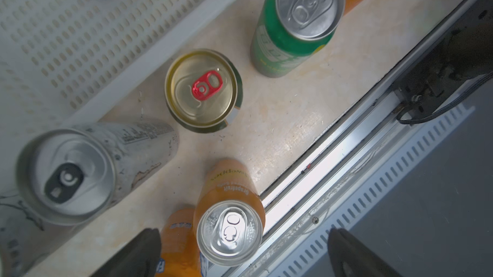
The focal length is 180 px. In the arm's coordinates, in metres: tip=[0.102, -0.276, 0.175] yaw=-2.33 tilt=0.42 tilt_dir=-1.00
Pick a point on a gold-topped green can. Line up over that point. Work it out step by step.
Gold-topped green can: pixel (201, 89)
Going straight down, the gripper lands at: (230, 188)
Error right in the picture: about -0.022 m
Error up in the picture: about 0.076 m
Picture right, in the arm's axes = (cos(yaw), sin(yaw)) = (cos(-2.33), sin(-2.33)) = (-0.688, -0.725)
Picture up, in the arm's axes = (-sin(yaw), cos(yaw)) = (0.725, -0.688)
Move = error right * picture right + error up * picture up = -0.022 * (-0.688, -0.725) + 0.076 * (0.725, -0.688) = (0.070, -0.036) m
Target = tip + move = (0.102, -0.276) + (0.070, -0.036) = (0.172, -0.312) m
Length of the move = sqrt(0.070^2 + (-0.036)^2) = 0.079 m
Lined up before the move (within 0.02 m)? 0.079 >= 0.02, so no
